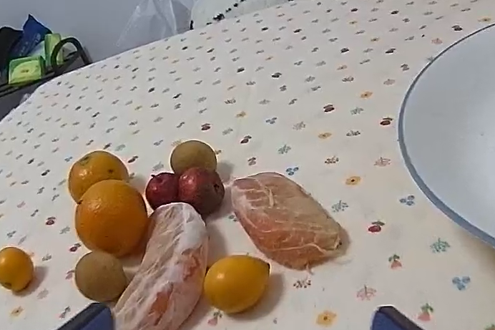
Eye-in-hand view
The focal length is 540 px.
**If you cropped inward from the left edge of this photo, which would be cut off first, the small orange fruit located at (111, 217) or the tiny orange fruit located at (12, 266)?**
The tiny orange fruit

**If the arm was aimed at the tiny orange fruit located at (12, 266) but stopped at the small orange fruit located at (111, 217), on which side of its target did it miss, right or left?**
Right

